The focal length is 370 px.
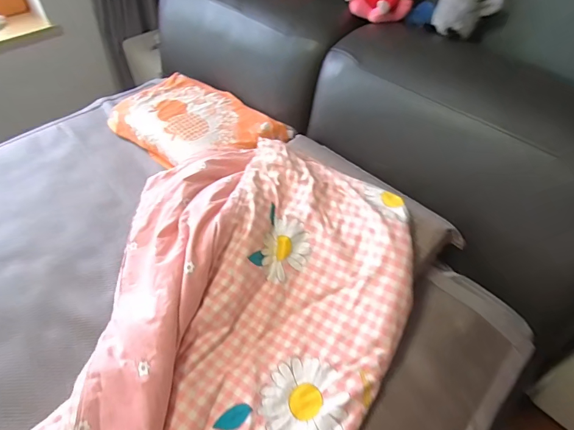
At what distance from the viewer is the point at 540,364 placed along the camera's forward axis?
3.366 feet

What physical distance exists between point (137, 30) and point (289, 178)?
1.570 m

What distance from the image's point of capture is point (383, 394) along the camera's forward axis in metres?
0.795

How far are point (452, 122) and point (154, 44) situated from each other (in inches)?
63.26

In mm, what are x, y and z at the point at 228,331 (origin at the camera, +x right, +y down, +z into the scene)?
(-137, 273, 865)

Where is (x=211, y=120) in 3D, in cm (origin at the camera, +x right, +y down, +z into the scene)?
(-26.4, -32.7, 128.6)

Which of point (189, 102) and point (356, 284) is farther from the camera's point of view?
point (189, 102)

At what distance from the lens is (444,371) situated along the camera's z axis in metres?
0.837

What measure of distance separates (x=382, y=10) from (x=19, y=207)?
4.109ft

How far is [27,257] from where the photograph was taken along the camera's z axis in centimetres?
105.3

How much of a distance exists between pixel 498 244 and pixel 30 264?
132.2 cm

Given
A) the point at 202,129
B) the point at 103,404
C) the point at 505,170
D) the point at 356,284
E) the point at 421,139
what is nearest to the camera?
the point at 103,404

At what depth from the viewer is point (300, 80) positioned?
1.253 meters

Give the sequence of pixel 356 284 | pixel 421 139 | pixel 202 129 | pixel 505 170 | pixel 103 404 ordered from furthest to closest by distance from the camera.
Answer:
pixel 202 129
pixel 421 139
pixel 505 170
pixel 356 284
pixel 103 404

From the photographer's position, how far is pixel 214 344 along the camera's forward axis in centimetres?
85.0

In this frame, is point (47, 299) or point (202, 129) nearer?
point (47, 299)

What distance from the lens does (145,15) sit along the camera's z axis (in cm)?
199.7

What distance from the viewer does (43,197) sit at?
1200 millimetres

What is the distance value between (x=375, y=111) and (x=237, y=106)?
50.7 centimetres

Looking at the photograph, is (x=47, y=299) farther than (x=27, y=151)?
No

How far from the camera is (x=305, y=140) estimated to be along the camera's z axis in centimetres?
120.3

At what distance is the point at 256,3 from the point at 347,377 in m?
1.202

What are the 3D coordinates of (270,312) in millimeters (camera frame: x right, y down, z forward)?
(-41, 236, 895)
